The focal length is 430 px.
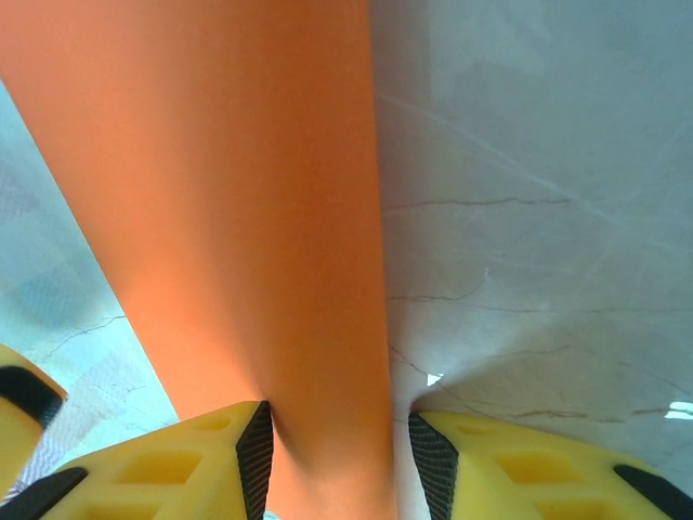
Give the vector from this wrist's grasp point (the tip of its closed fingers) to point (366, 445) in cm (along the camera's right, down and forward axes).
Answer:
(0.4, 0.5, 0.0)

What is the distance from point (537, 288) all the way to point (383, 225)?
0.079ft

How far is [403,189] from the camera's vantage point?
6.1 cm

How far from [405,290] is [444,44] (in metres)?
0.04

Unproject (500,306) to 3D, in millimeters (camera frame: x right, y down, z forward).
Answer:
(24, 7, 64)

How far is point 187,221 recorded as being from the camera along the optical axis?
0.08 meters

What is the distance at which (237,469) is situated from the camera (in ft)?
0.23

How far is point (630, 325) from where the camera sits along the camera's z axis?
5.7 cm

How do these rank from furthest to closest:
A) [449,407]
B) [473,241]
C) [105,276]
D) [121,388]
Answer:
1. [121,388]
2. [105,276]
3. [449,407]
4. [473,241]

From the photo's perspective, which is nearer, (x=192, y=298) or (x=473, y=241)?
(x=473, y=241)

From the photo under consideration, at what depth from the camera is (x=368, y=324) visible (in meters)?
0.08

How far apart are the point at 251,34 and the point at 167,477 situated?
0.232 feet

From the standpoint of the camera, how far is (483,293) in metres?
0.06

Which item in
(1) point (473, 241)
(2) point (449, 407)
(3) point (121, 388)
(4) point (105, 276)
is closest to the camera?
(1) point (473, 241)

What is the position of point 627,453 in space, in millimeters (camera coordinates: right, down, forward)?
(47, 32, 69)

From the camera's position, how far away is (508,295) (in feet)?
0.21

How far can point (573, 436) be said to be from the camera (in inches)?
2.85

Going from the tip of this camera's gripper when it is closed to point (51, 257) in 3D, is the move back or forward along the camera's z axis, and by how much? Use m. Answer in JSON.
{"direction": "forward", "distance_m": 0.035}

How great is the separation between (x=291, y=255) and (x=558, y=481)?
54 millimetres

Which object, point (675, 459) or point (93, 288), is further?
point (93, 288)

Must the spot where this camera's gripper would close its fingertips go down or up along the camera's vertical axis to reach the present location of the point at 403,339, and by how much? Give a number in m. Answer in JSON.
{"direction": "up", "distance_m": 0.021}

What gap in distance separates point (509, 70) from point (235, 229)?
0.05 metres

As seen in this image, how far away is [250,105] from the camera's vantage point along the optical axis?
2.37 inches

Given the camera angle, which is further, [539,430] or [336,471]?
[336,471]

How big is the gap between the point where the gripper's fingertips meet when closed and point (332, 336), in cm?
2.6

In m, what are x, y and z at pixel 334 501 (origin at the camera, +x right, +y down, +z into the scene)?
(-0.002, 0.061, 0.108)

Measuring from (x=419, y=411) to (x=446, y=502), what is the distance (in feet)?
0.06
